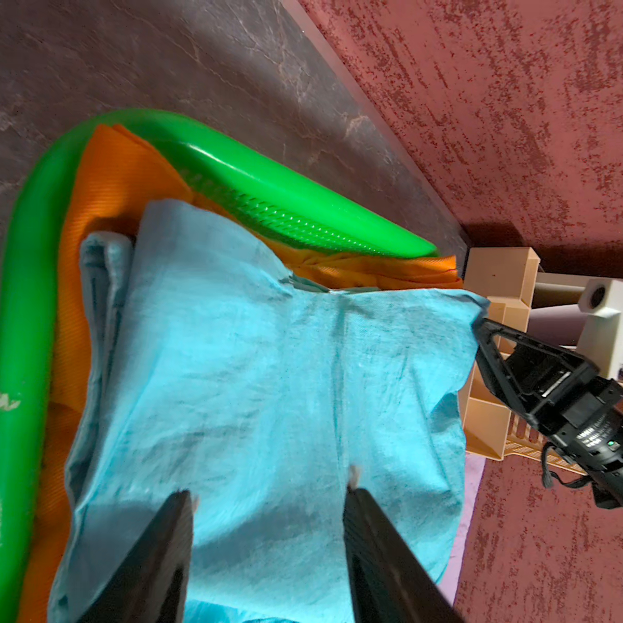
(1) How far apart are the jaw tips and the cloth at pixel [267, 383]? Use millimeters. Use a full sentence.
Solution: The gap from the gripper tips to the cloth at pixel [267, 383] is around 73 millimetres.
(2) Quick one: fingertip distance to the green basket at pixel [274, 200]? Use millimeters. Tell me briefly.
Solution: Distance from the fingertips to the green basket: 155 millimetres.
